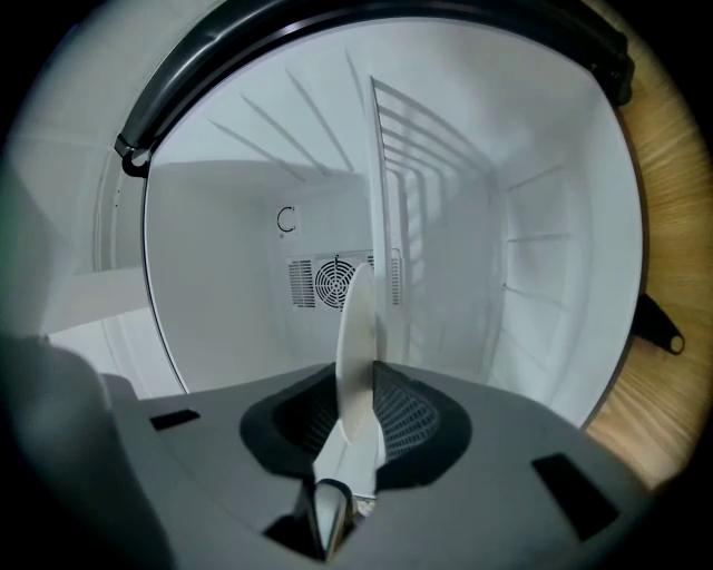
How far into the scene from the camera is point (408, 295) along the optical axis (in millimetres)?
256

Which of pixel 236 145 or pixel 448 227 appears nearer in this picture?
pixel 236 145

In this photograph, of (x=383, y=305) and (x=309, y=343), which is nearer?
(x=383, y=305)

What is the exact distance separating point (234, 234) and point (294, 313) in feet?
0.567

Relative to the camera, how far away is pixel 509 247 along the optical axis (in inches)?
6.82

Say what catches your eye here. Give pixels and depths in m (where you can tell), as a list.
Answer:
- round fan grille (335, 279): 0.270 m
- white plate (357, 323)

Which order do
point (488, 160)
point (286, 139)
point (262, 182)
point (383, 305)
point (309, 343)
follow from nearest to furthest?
point (383, 305), point (286, 139), point (488, 160), point (262, 182), point (309, 343)

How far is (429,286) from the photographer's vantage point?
245 millimetres

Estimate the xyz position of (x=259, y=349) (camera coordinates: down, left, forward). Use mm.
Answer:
(112, 166, 251)

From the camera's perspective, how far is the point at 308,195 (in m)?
0.256

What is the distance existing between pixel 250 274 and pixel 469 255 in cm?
34.1

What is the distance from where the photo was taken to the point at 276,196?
25.9cm

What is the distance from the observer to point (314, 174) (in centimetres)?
21.3

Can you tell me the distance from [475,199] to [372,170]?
20.1cm

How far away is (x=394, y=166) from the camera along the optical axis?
204 mm

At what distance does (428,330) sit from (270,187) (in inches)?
13.43

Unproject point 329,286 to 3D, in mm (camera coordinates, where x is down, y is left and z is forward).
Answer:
(6, 46, 275)

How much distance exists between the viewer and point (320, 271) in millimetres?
276
